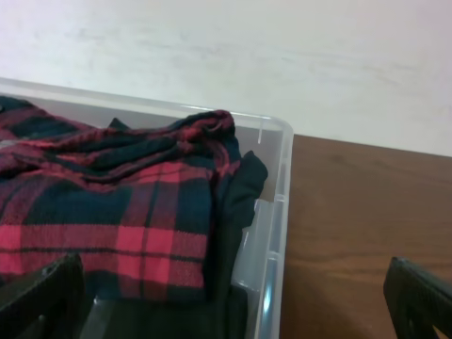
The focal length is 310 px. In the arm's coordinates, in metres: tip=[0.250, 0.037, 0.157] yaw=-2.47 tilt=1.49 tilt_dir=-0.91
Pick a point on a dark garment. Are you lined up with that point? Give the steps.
Dark garment: pixel (238, 192)
Going straight down, the gripper lands: below the image
Error right in the image ≈ 0.005 m
Error up in the image ≈ 0.128 m
Image right, in the arm's axes = (cos(yaw), sin(yaw)) = (cos(-2.47), sin(-2.47)) = (-0.783, -0.622)
Image up, in the arm's axes = (-sin(yaw), cos(yaw)) = (0.622, -0.783)
Move = error right · image right + error up · image up = 0.005 · (-0.783, -0.622) + 0.128 · (0.622, -0.783) = (0.076, -0.103) m
Goal = tip + move = (0.250, 0.037) + (0.076, -0.103) = (0.326, -0.066) m
Length of the move = √(0.076² + (-0.103)²) = 0.128 m
Lined up (within 0.02 m)? 0.128 ≥ 0.02, so no
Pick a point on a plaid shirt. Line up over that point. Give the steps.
Plaid shirt: pixel (77, 212)
Going straight down, the gripper lands: below the image
Error right in the image ≈ -0.084 m
Error up in the image ≈ 0.067 m
Image right, in the arm's axes = (cos(yaw), sin(yaw)) = (cos(-2.47), sin(-2.47)) = (-0.783, -0.622)
Image up, in the arm's axes = (-sin(yaw), cos(yaw)) = (0.622, -0.783)
Move = error right · image right + error up · image up = -0.084 · (-0.783, -0.622) + 0.067 · (0.622, -0.783) = (0.107, 0.000) m
Goal = tip + move = (0.250, 0.037) + (0.107, 0.000) = (0.357, 0.037) m
Length of the move = √(0.107² + 0.000²) = 0.107 m
Lined up before moving (within 0.02 m)? 0.107 ≥ 0.02, so no
